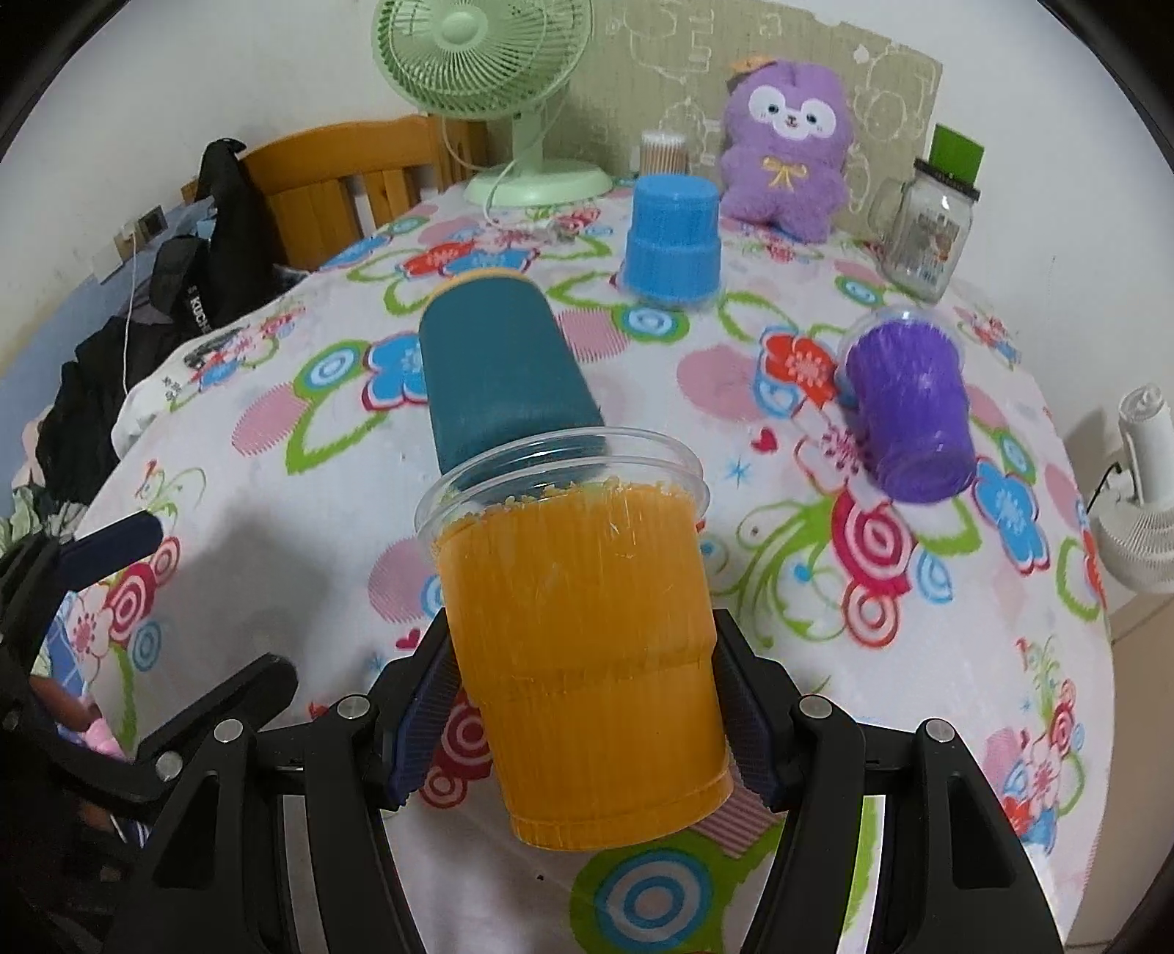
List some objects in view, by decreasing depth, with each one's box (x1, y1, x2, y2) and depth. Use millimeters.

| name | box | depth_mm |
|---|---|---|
| wooden chair | [243, 115, 486, 270] | 550 |
| toothpick container | [639, 131, 688, 175] | 395 |
| blue plastic cup | [621, 174, 721, 307] | 241 |
| purple cup | [842, 309, 977, 504] | 164 |

